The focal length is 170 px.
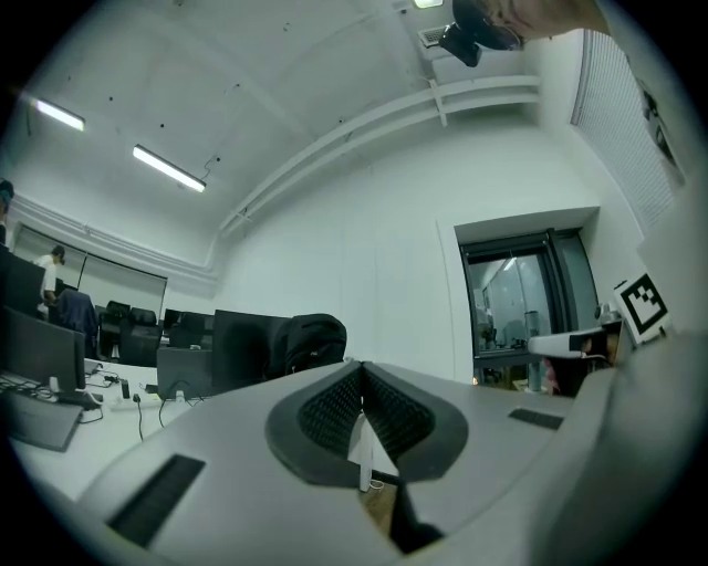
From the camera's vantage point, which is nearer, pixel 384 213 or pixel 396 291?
pixel 396 291

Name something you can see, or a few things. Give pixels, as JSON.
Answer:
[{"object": "ceiling strip lights", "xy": [168, 169]}]

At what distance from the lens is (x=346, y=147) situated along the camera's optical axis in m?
1.356

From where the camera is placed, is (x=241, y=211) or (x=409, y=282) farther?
(x=241, y=211)

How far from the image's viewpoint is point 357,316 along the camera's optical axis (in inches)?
46.65

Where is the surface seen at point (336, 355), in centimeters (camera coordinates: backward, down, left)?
(-63.1, 29.3, 7.8)

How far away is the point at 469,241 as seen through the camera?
3.603 feet

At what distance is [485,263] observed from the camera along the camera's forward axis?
3.593 feet

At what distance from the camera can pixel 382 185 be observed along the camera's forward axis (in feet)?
4.580

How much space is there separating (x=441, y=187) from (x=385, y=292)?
0.920 metres

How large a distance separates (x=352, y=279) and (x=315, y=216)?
0.943 meters

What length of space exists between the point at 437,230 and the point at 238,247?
3.321 m

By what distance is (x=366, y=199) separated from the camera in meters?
1.437

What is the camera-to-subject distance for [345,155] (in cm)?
175.0

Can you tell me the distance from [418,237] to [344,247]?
619 mm

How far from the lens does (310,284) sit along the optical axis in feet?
4.952

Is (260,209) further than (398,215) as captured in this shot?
Yes

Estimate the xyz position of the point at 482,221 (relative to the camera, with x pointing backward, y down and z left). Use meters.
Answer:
(-0.876, -0.384, -0.800)
